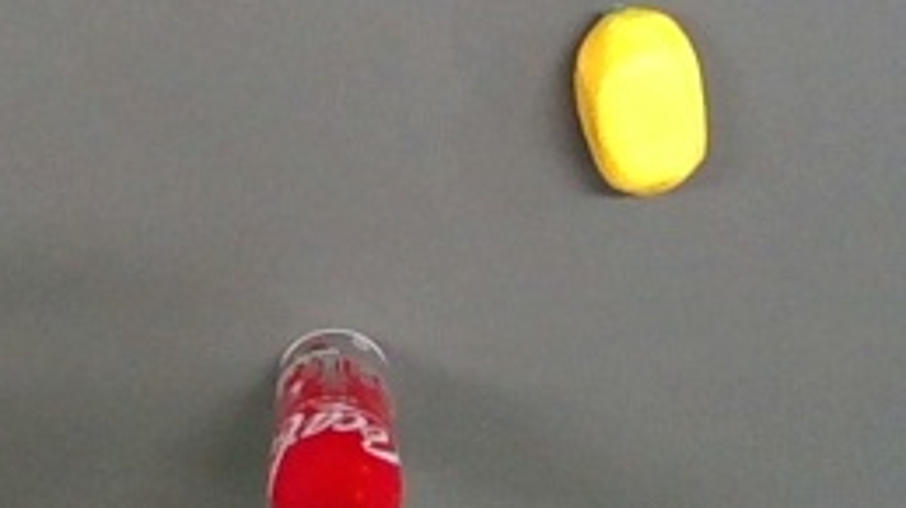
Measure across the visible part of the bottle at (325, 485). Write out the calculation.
Physical size ~ 4.8 cm
Opposite edges: (271, 485), (400, 485)
Size in pixels = 400 - 271 = 129 px
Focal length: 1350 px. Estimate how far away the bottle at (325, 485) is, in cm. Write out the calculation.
Depth = focal length * physical size / size in pixels = 1350 * 4.8 / 129 = 50.2 cm
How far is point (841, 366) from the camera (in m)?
0.633
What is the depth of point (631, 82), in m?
0.568
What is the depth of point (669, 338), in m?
0.629
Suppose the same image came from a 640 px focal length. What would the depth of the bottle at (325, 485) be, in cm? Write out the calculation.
Depth = focal length * physical size / size in pixels = 640 * 4.8 / 129 = 23.8 cm
